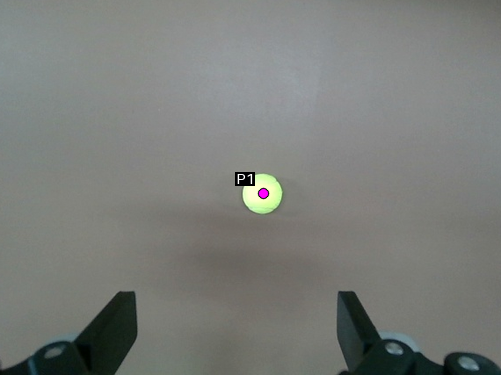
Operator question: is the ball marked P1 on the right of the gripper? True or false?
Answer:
True.
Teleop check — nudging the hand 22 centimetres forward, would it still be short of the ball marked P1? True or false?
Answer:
True.
